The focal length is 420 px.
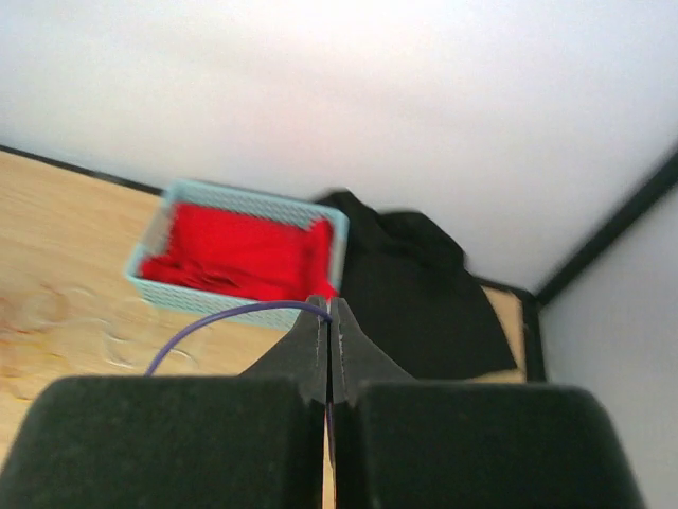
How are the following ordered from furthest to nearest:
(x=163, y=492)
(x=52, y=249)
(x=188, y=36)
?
1. (x=52, y=249)
2. (x=188, y=36)
3. (x=163, y=492)

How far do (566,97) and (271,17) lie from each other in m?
0.384

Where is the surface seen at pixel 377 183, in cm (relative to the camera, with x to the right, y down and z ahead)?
(5.1, -12.0, 68.6)

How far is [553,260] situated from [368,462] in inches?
31.63

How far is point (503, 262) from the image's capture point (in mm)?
771

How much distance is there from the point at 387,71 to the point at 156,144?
1.416 feet

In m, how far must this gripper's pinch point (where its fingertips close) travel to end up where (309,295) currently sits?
0.465

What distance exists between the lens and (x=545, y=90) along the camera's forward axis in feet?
1.684

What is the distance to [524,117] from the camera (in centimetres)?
54.5

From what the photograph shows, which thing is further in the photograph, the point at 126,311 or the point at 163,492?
the point at 126,311

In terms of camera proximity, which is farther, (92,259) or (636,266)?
(92,259)

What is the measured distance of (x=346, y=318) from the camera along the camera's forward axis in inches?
4.61

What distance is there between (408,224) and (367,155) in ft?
0.447

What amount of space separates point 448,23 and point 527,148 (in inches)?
8.20

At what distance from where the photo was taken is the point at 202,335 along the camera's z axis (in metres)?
0.614

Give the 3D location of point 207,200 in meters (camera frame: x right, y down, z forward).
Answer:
(-0.242, -0.096, 0.707)

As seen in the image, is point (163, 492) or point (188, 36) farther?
point (188, 36)

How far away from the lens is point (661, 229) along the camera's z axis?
552 millimetres

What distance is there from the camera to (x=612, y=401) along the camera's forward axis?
0.555 metres

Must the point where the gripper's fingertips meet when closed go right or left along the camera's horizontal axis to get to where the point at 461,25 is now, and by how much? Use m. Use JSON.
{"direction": "right", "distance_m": 0.139}

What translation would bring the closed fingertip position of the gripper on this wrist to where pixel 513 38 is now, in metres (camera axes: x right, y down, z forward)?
(0.199, -0.271, 0.326)

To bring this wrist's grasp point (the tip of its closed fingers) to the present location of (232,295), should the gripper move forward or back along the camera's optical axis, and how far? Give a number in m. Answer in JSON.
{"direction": "forward", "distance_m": 0.432}

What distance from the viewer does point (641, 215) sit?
0.596 m

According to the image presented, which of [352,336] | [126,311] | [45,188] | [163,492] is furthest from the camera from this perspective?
[45,188]

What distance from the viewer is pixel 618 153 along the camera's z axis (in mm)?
556

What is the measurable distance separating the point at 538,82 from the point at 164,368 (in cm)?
62.5

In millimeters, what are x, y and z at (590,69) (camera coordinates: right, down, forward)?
(288, -221, 482)
